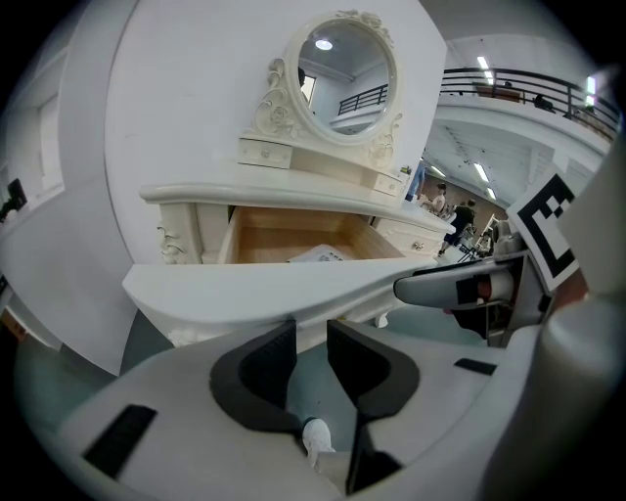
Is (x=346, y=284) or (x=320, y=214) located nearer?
(x=346, y=284)

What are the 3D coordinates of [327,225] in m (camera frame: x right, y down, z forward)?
(0.041, -0.073, 0.421)

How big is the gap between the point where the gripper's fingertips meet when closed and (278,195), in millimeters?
182

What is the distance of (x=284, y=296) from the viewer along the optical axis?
0.103 meters

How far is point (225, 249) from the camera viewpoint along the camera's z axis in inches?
6.37

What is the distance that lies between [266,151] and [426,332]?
146.5 cm

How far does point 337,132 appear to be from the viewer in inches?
20.64

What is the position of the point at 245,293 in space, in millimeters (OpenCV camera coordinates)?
(-48, 30, 98)

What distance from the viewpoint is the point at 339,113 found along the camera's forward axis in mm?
489

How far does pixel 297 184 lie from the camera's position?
0.263 m

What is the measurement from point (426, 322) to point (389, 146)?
4.230ft

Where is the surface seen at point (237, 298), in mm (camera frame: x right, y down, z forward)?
(-53, 34, 94)

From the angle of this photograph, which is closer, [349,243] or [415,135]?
[349,243]

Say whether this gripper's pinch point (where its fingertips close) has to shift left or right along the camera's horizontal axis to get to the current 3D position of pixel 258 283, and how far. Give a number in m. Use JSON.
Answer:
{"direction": "left", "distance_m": 0.048}

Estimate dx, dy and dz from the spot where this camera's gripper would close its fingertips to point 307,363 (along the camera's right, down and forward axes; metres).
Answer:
(-0.033, 0.491, 0.504)

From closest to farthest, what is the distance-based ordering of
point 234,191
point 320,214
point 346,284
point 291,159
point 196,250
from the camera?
point 346,284 < point 234,191 < point 196,250 < point 320,214 < point 291,159

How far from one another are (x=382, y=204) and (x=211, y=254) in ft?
1.303

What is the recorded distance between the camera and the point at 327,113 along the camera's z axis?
475 millimetres

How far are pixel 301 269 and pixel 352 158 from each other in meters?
0.672

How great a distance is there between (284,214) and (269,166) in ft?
0.676

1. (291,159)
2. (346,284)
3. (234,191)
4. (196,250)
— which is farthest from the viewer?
(291,159)

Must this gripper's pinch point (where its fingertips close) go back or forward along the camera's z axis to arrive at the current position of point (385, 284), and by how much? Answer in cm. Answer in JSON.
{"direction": "forward", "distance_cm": 2.8}

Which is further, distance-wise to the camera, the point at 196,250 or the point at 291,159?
the point at 291,159

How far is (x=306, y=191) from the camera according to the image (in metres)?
0.234

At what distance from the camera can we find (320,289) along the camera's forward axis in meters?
0.113

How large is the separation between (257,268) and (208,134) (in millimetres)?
628

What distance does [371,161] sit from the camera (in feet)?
2.071
